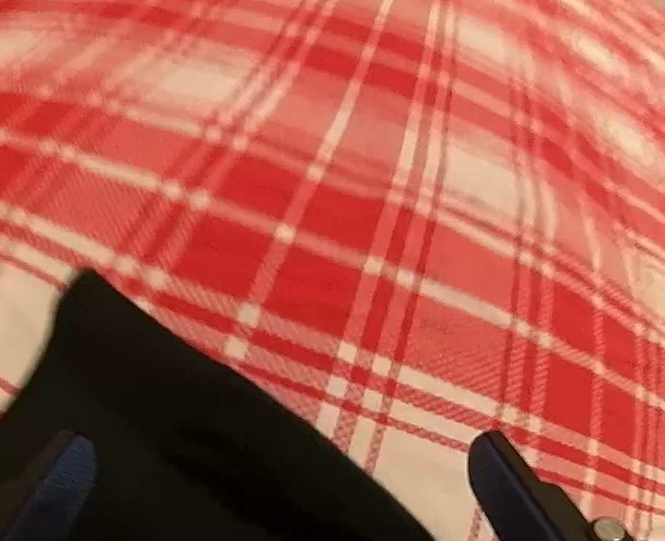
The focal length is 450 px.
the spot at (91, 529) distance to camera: 12 centimeters
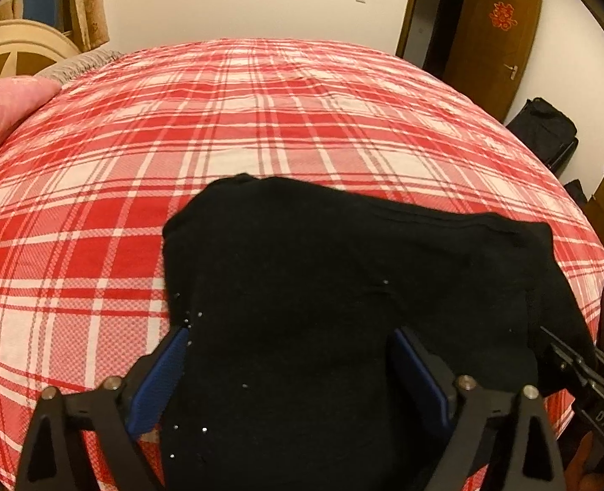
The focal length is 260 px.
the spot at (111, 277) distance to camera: 13 centimeters
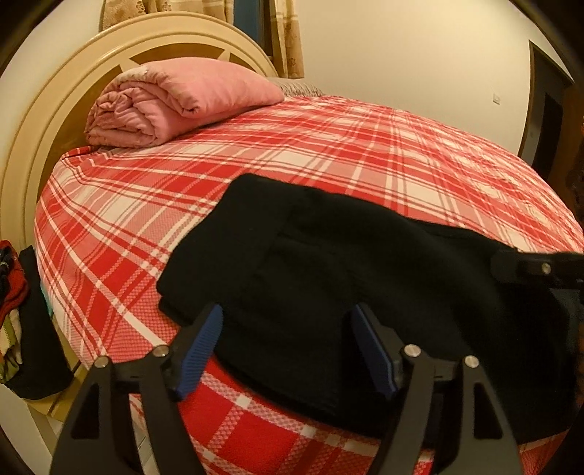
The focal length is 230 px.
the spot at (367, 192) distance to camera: 21 centimeters
